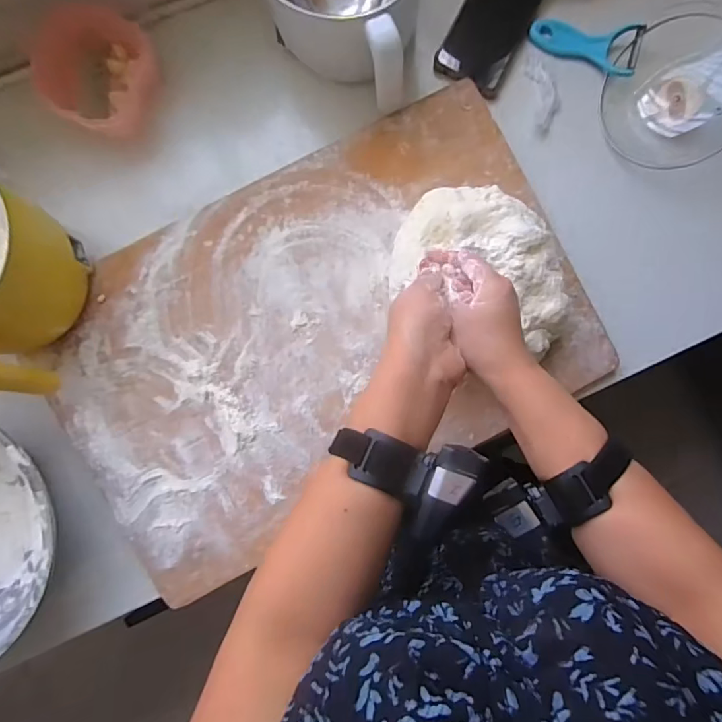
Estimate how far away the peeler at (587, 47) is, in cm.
57.2
